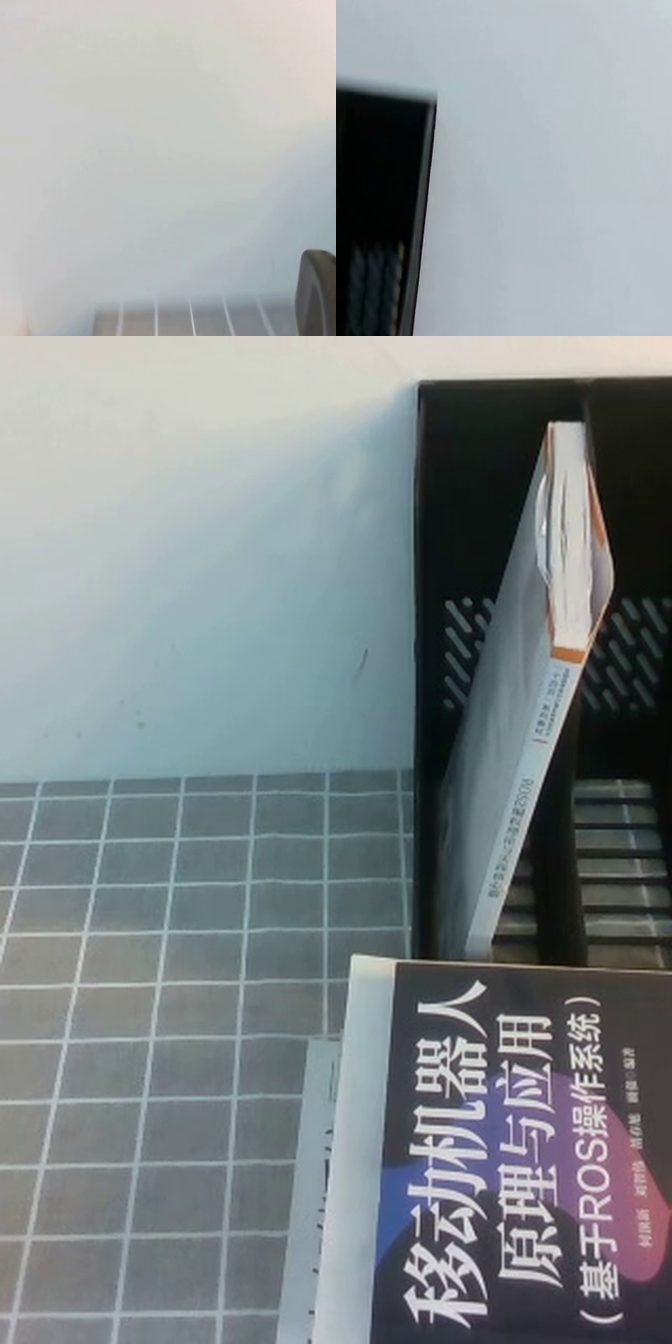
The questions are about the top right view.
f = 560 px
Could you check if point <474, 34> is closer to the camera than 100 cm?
yes
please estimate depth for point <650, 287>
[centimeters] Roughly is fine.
64
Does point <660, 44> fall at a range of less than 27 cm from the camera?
no
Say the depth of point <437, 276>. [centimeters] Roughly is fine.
60
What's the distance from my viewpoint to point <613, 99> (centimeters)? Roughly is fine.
61
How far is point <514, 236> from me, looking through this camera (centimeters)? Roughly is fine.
61
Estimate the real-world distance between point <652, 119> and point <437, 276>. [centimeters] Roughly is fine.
29
